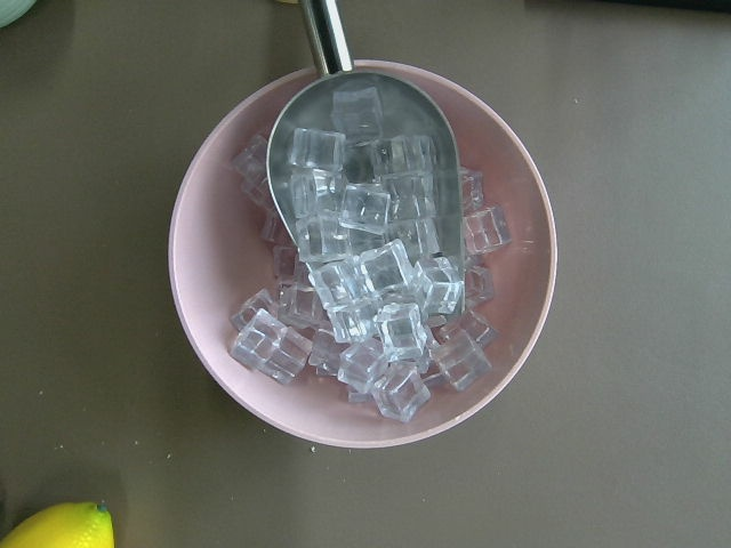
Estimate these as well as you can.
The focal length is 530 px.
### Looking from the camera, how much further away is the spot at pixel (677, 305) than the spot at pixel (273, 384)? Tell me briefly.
by 2.8 inches

